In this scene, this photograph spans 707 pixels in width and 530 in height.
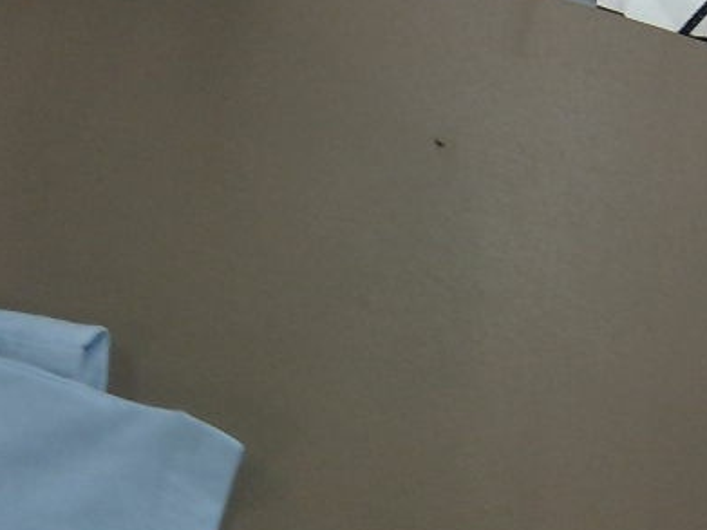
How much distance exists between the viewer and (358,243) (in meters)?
0.291

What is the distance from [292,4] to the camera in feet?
1.036

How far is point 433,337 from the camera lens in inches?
11.20

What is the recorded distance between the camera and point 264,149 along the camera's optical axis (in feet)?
0.973

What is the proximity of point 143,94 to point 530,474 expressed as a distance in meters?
0.186

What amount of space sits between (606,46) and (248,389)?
19.5cm

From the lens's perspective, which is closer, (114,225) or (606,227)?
(114,225)

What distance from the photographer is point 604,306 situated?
296 mm

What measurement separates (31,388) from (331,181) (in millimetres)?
118

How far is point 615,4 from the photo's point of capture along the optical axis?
46.6 centimetres

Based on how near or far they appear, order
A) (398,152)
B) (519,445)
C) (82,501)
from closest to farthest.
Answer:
(82,501), (519,445), (398,152)

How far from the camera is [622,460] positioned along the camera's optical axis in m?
0.281

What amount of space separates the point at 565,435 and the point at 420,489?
0.172 feet

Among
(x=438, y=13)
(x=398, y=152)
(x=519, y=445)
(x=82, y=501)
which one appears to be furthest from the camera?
(x=438, y=13)

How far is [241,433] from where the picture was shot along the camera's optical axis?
268mm

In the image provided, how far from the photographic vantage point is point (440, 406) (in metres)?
0.278

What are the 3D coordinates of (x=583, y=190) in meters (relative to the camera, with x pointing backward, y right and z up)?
(-0.309, 0.086, 0.028)

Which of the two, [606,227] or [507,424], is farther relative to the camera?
[606,227]

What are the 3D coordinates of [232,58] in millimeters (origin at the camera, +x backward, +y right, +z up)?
(-306, -45, 76)

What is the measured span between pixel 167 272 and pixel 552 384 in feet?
0.442

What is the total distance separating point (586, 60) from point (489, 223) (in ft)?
0.275

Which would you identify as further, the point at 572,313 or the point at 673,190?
the point at 673,190

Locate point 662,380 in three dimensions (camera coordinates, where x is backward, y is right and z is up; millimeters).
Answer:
(-291, 107, -40)
